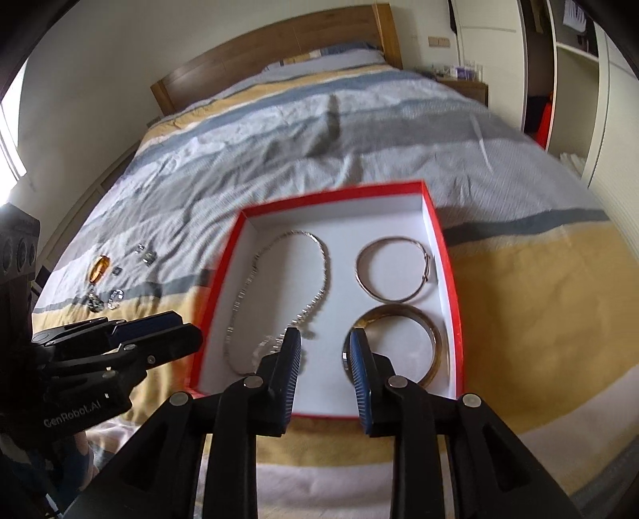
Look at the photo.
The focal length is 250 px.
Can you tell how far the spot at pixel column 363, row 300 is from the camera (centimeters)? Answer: 20.8 cm
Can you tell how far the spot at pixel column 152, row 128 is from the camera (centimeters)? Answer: 117.0 cm
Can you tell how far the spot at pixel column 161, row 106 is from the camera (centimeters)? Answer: 132.5 cm
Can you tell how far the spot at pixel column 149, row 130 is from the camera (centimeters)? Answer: 117.6 cm
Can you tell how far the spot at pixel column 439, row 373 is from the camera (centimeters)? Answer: 15.3 cm
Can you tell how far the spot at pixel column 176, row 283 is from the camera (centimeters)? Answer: 28.0 cm
